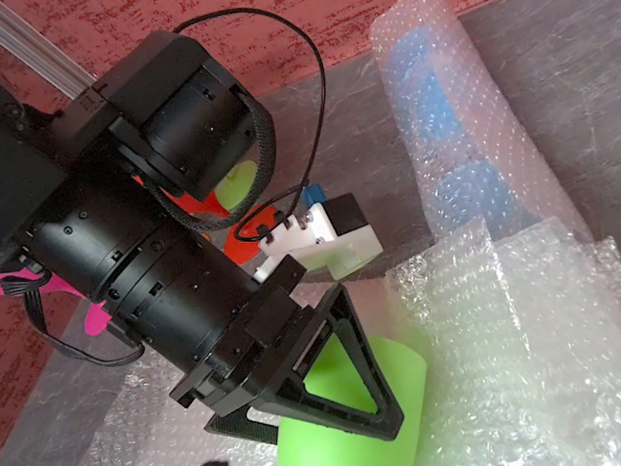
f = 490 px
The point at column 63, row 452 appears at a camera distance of 594 mm.
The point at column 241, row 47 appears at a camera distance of 730 mm.
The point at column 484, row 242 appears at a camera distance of 269 mm.
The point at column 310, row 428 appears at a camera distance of 259 mm.
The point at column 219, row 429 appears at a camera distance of 306 mm.
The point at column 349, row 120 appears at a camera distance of 575 mm.
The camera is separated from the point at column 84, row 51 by 839 mm.
